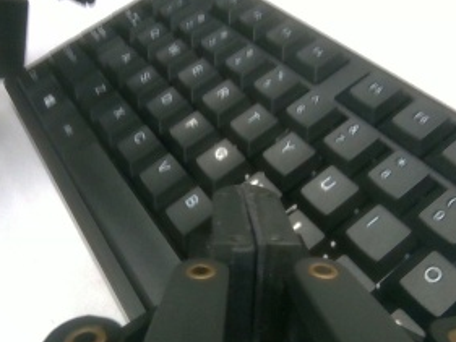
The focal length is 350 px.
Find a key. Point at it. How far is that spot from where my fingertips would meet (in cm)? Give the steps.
Where the fingertips would meet: at (238, 210), depth ≈ 11.2 cm
Key: at (378, 235), depth ≈ 10.1 cm
Forward = object depth - fingertip depth = 10.1 - 11.2 = -1.1 cm
Right of the fingertips ≈ 4.0 cm
Down from the fingertips ≈ 0.7 cm
Straight-line distance = sqrt(forward^2 + right^2 + down^2) = sqrt((-1.1)^2 + 4.0^2 + 0.7^2) = 4.2 cm
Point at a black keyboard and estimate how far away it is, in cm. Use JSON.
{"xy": [200, 96], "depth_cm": 14.7}
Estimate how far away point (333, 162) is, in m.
0.120
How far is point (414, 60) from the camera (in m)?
0.161
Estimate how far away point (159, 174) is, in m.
0.128
